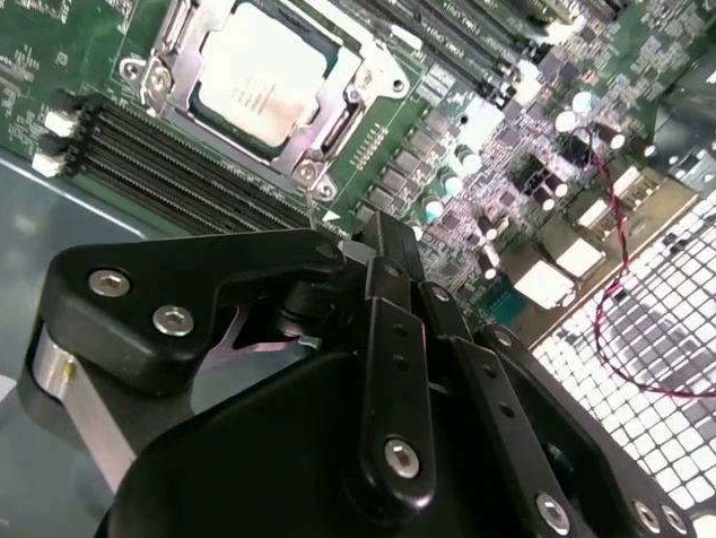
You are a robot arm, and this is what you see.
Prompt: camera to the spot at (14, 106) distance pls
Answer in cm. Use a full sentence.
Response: The depth of the spot at (14, 106) is 19 centimeters.

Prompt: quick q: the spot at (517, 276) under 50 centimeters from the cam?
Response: Yes.

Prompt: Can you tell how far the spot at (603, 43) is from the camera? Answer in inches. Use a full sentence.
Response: Along the camera's viewing axis, the spot at (603, 43) is 7 inches out.

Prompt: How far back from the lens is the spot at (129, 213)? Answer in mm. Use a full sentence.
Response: The distance from the camera to the spot at (129, 213) is 214 millimeters.

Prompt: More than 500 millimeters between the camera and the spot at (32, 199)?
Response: No.

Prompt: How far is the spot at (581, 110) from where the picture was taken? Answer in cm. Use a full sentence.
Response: The range from the camera to the spot at (581, 110) is 18 centimeters.

